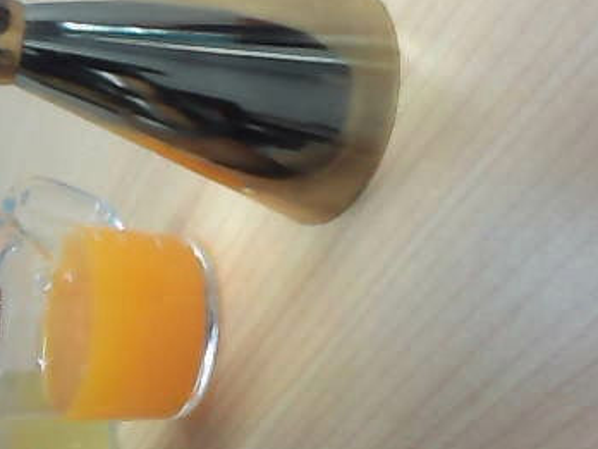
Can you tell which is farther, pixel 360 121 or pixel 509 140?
pixel 360 121

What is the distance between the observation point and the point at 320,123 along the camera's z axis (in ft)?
0.488

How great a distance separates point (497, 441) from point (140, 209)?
0.535 feet

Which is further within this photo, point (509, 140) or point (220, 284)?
point (220, 284)

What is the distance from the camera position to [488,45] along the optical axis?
0.132m

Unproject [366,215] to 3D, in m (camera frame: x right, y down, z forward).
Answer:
(0.013, -0.002, 0.156)

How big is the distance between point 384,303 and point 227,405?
65mm

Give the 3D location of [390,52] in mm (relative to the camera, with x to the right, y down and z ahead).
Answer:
(18, -33, 152)

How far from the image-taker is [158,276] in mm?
199

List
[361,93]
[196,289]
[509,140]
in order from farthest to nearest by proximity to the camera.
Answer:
1. [196,289]
2. [361,93]
3. [509,140]

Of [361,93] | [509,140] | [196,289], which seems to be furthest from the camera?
[196,289]

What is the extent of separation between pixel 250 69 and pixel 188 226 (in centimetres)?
9.0

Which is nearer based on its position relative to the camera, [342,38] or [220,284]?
[342,38]

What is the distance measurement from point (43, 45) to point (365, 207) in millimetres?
68

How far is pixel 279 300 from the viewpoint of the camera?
18.0 centimetres

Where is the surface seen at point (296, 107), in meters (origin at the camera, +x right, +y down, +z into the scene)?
(0.000, -0.022, 0.147)

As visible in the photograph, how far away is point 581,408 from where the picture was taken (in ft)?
0.368

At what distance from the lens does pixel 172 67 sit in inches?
5.50

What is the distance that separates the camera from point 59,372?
0.188 meters

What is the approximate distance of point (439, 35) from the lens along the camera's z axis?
0.469ft

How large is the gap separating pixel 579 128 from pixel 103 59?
79 mm

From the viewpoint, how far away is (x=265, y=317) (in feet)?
0.604

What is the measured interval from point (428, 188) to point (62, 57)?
69 millimetres
